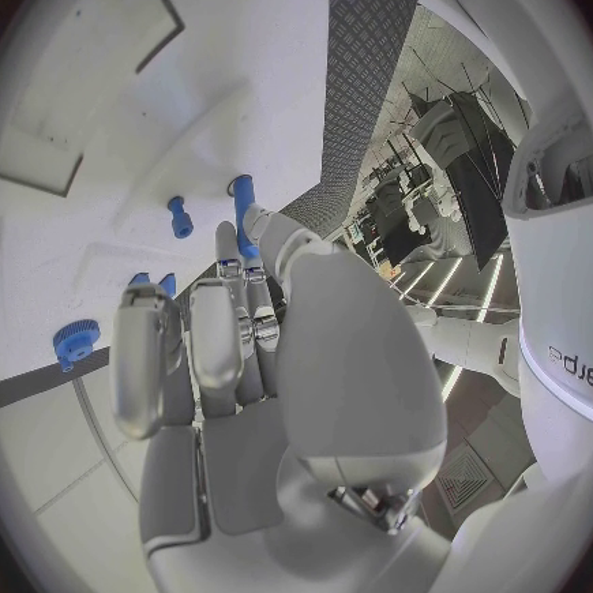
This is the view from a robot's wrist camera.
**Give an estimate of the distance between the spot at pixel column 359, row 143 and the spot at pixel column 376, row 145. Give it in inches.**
79.8in

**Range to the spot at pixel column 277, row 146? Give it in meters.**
0.123m

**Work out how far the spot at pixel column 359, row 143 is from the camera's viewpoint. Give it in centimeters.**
18.5cm

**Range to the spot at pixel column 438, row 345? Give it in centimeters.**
35.4cm

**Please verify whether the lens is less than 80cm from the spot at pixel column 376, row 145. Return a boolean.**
False

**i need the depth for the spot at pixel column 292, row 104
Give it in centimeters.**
9.4cm

